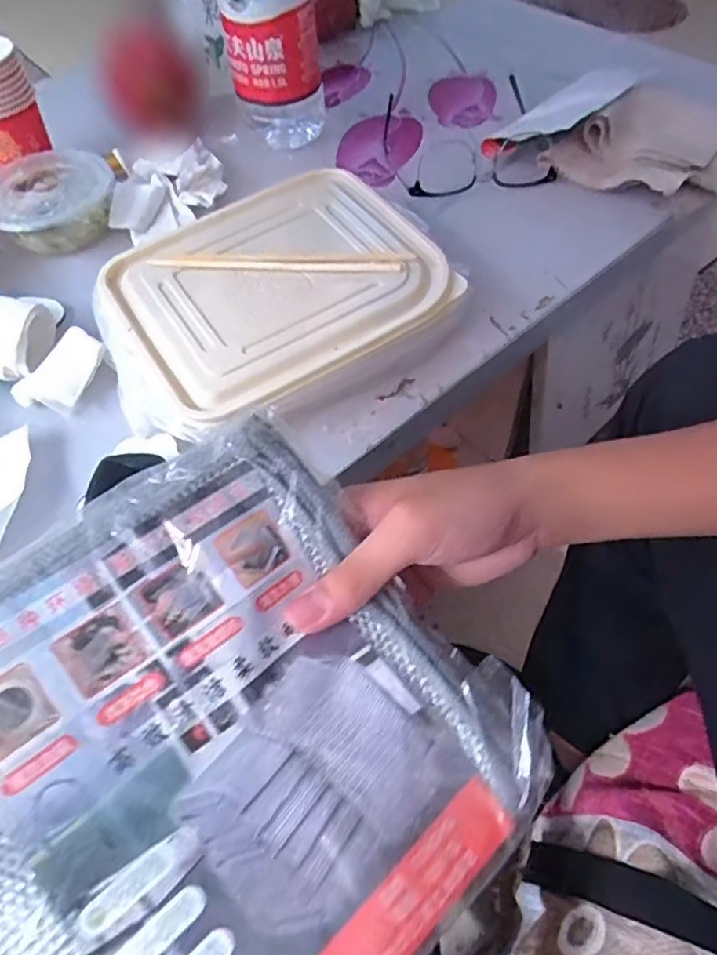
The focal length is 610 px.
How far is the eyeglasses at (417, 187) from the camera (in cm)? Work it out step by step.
Endpoints: (390, 94), (555, 180)
True size ≈ 17.7 cm
Size in the image = √((555 − 390)² + (180 − 94)²) = 186 px
Depth = focal length × true size ÷ size in the image = 610 × 17.7 ÷ 186 = 58.0 cm
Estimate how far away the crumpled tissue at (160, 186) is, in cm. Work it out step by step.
Endpoints: (109, 224), (227, 184)
True size ≈ 11.4 cm
Size in the image = √((227 − 109)² + (224 − 184)²) = 125 px
Depth = focal length × true size ÷ size in the image = 610 × 11.4 ÷ 125 = 55.6 cm
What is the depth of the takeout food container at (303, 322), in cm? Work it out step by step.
Endpoints: (118, 396), (446, 256)
True size ≈ 26.7 cm
Size in the image = √((446 − 118)² + (396 − 256)²) = 357 px
Depth = focal length × true size ÷ size in the image = 610 × 26.7 ÷ 357 = 45.6 cm
